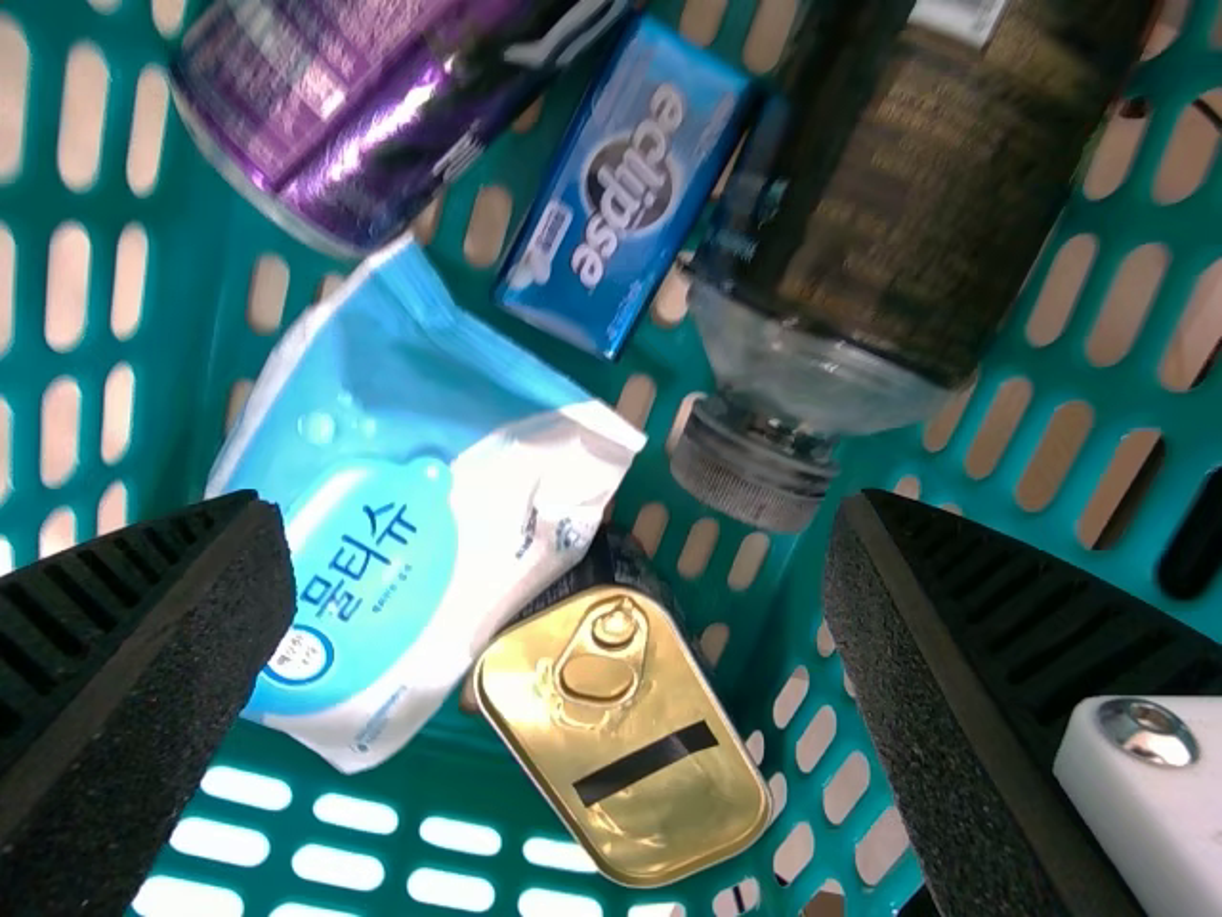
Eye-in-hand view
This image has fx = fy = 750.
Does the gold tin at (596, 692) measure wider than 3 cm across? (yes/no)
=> yes
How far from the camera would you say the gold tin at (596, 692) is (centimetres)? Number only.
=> 19.9
